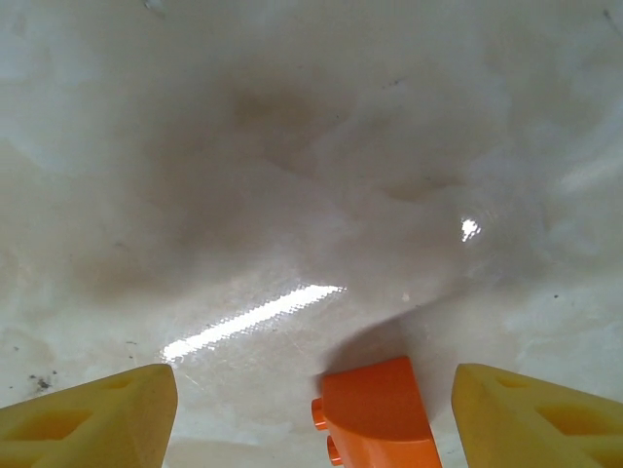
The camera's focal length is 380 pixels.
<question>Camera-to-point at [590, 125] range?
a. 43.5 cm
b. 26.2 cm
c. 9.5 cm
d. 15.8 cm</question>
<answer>c</answer>
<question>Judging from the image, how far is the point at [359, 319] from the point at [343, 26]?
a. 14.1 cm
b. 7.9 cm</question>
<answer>b</answer>
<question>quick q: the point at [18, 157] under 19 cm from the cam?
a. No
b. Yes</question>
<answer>b</answer>
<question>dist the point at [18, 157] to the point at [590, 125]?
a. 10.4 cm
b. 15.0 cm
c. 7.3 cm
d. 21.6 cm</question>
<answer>b</answer>
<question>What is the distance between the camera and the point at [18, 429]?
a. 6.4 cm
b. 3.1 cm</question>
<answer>a</answer>
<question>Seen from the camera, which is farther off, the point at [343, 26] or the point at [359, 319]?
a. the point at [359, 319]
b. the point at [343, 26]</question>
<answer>a</answer>
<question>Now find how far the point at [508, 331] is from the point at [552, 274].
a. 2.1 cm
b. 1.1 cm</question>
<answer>a</answer>
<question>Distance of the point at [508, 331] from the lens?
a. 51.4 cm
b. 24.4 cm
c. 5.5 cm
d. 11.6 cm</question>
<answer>d</answer>
